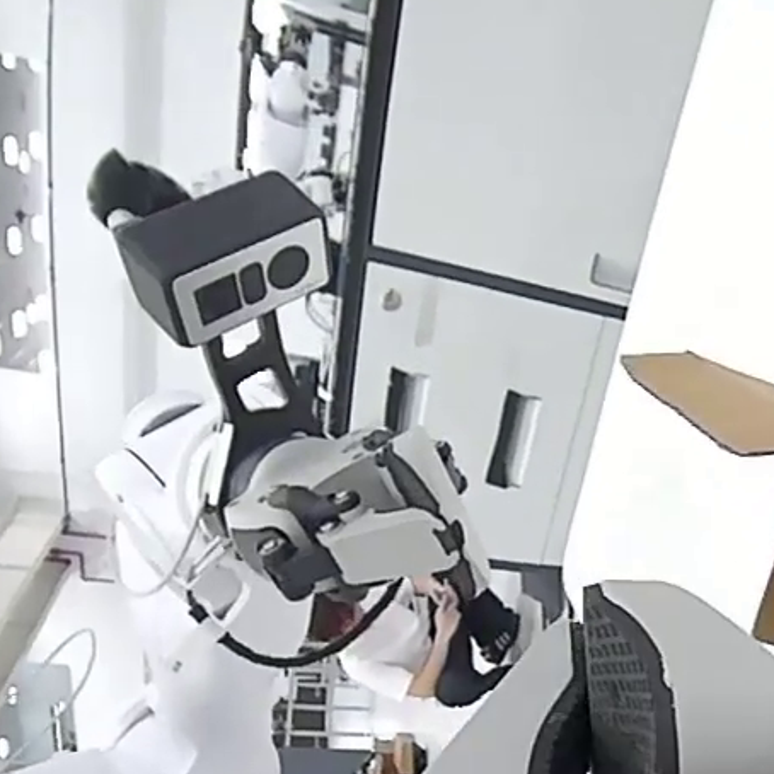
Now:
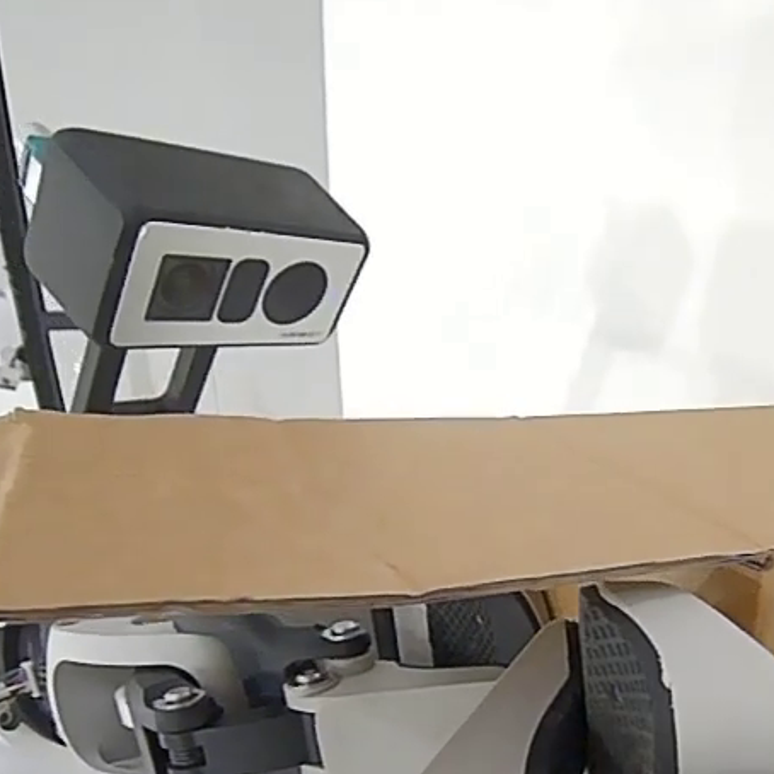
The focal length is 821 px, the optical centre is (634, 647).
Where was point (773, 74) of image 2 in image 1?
out of view
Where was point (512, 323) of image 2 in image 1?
out of view
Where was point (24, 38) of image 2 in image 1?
[418, 17]
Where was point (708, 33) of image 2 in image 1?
out of view
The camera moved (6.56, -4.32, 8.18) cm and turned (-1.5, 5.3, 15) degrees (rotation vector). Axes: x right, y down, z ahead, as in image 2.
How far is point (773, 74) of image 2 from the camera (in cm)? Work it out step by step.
In image 1: out of view, so can't triangulate
Estimated depth ≈ 19.0 cm
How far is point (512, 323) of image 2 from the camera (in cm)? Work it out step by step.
In image 1: out of view, so can't triangulate
Estimated depth ≈ 34.3 cm
